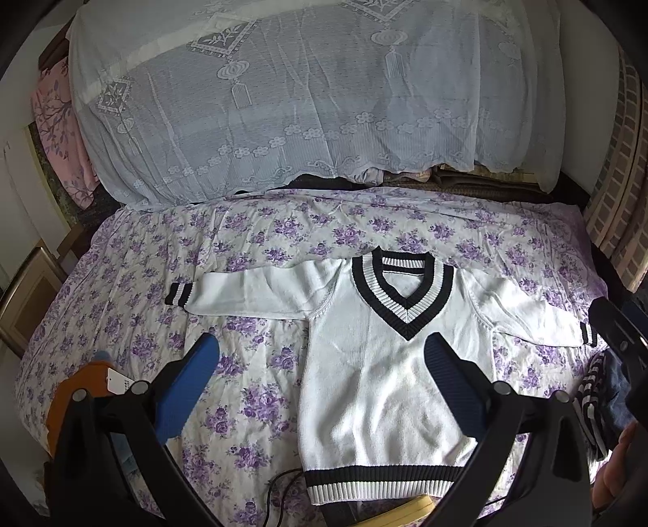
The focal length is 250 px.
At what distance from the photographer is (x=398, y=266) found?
53.2 centimetres

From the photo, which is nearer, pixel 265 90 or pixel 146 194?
pixel 265 90

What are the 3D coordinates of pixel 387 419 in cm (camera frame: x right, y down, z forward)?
(9.8, 22.4, 30.6)

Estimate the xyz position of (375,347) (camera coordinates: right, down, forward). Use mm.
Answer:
(92, 138, 400)

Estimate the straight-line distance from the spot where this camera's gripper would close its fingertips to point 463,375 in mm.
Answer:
77

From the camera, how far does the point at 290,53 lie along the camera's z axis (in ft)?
1.628

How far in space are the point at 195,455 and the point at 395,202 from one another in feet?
2.340

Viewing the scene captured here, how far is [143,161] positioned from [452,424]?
1.123 m

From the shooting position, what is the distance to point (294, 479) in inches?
10.13

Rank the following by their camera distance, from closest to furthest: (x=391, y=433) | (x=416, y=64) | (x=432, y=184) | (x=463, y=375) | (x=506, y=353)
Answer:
(x=463, y=375) → (x=391, y=433) → (x=506, y=353) → (x=416, y=64) → (x=432, y=184)

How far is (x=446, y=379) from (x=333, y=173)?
0.755 metres

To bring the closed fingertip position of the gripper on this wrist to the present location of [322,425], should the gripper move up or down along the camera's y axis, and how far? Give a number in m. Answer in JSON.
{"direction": "down", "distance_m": 0.200}

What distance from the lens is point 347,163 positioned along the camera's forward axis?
723 mm

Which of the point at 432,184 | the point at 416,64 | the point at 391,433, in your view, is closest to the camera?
the point at 391,433

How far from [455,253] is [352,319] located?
316mm

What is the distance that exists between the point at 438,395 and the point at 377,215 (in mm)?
455

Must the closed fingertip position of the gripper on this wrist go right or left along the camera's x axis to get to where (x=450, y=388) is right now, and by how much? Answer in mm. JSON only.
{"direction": "right", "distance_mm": 51}

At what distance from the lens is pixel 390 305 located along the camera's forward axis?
46.0cm

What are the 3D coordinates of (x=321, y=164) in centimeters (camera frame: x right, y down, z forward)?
(0.3, -32.0, 74.2)

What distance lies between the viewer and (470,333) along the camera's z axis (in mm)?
390

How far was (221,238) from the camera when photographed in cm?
63.7

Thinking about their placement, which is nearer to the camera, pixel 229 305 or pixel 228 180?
pixel 229 305

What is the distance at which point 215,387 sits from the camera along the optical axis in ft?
1.165

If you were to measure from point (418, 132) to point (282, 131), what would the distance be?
403 mm

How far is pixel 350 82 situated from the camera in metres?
0.547

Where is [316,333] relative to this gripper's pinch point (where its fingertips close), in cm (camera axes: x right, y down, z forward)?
(-0.8, 8.3, 29.8)

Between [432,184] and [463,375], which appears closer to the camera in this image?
[463,375]
